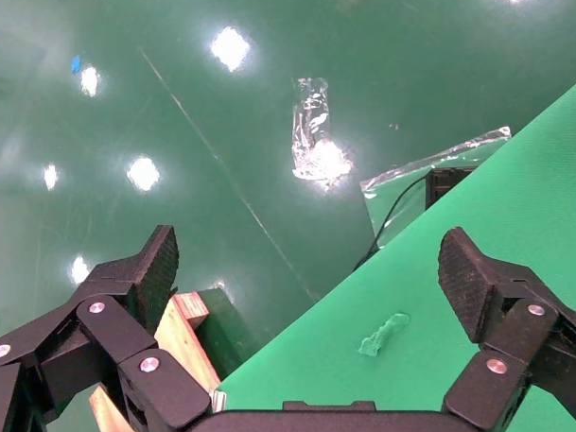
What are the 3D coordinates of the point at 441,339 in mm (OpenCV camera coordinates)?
(101, 82, 272)

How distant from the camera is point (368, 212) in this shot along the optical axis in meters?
0.314

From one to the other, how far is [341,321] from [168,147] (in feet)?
0.930

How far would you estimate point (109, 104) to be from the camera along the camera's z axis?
55.3 centimetres

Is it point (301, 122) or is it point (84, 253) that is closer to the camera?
point (301, 122)

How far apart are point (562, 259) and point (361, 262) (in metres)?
0.130

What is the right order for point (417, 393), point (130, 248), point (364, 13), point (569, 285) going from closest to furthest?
point (569, 285), point (417, 393), point (364, 13), point (130, 248)

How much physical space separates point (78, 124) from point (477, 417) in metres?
0.635

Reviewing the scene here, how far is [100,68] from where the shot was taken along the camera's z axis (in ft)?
1.876

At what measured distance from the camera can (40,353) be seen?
0.094 meters

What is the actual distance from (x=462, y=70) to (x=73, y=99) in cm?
53.7

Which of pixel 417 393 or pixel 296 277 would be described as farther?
pixel 296 277

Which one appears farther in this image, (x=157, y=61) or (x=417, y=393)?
(x=157, y=61)

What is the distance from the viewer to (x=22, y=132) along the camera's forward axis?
2.080 ft

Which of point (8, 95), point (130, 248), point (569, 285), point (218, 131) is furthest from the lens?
point (8, 95)

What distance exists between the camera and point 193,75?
451 millimetres

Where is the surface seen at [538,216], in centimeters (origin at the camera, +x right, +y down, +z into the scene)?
(14.8, 0.1, 24.3)

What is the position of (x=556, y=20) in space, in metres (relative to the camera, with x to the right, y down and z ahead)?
(0.163, -0.119, 0.249)

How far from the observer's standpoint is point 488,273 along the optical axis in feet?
0.404

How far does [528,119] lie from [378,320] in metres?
0.166

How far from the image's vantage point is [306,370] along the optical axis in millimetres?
336

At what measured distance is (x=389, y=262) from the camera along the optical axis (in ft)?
0.979

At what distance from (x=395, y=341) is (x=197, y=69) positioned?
343mm
